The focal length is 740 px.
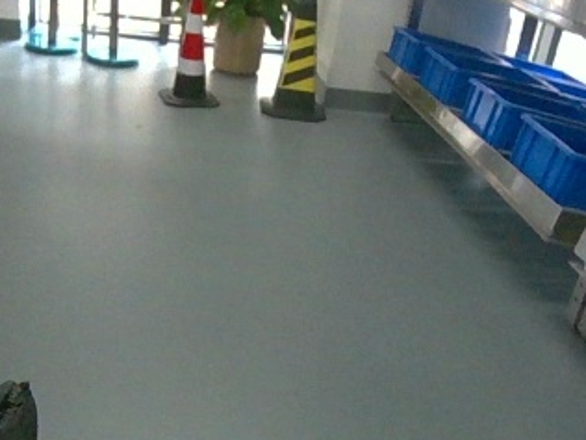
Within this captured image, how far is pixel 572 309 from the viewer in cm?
230.7

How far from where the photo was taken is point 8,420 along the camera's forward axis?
95mm

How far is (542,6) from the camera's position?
2.331 metres

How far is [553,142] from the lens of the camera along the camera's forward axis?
2.310 meters

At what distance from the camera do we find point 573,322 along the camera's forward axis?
231.2 centimetres
